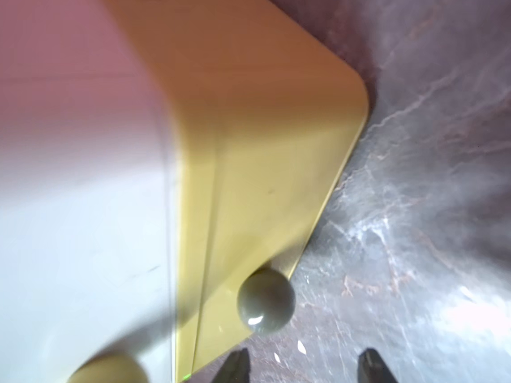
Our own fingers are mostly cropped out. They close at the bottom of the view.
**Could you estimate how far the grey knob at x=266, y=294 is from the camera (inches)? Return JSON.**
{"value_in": 5.4}

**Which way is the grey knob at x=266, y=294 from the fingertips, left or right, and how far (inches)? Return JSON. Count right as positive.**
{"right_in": -0.6}

